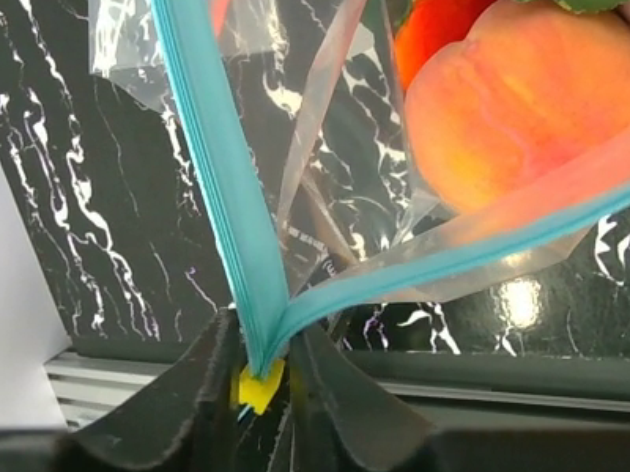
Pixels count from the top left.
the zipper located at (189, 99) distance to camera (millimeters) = 124
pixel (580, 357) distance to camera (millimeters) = 356
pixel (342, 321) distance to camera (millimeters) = 428
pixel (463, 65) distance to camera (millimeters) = 217
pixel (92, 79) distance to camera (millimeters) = 456
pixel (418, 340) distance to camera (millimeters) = 404
